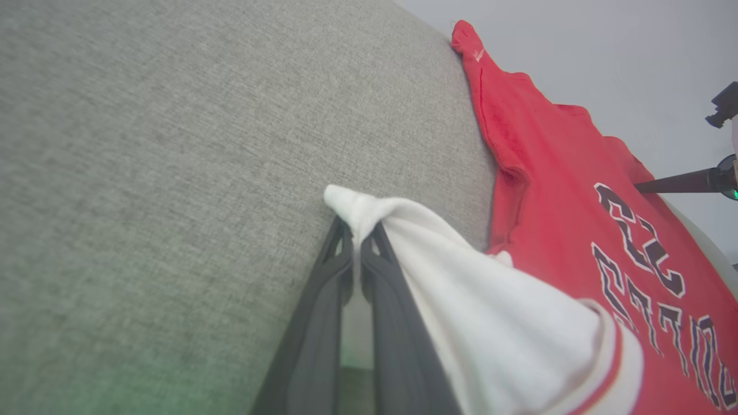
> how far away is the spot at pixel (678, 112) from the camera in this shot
Looks like 20.6 inches.
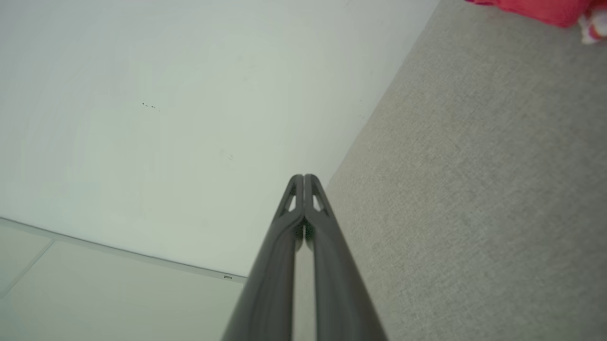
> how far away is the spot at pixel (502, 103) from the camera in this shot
Looks like 6.5 inches.
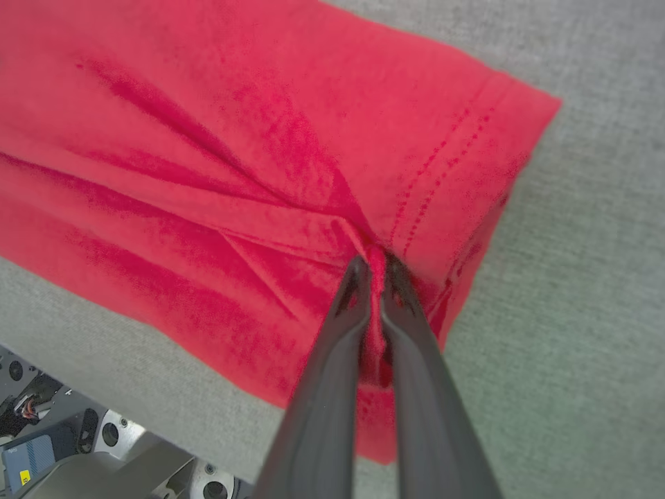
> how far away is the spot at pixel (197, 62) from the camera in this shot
Looks like 4.6 inches.
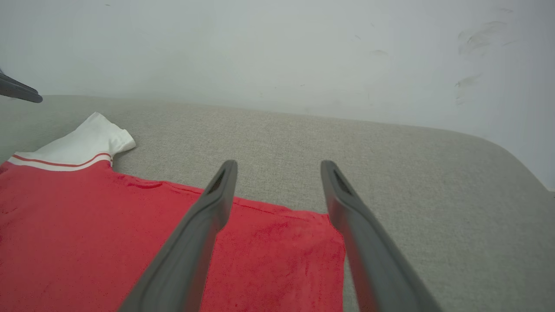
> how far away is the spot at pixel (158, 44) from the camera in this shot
Looks like 21.4 inches.
